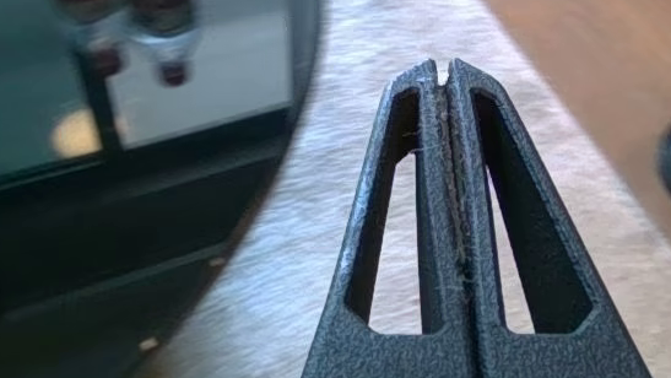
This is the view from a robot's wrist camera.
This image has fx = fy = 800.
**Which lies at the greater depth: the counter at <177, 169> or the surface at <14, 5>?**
Of the counter at <177, 169> and the surface at <14, 5>, the one sitting further away is the surface at <14, 5>.

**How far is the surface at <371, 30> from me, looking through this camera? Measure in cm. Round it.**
The distance from the camera to the surface at <371, 30> is 123 cm.

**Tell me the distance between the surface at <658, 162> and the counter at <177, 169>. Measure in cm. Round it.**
Measured point to point, the surface at <658, 162> and the counter at <177, 169> are 81 cm apart.

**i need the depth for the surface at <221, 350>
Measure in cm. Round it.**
The range from the camera to the surface at <221, 350> is 89 cm.

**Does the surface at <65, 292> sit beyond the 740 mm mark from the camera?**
no

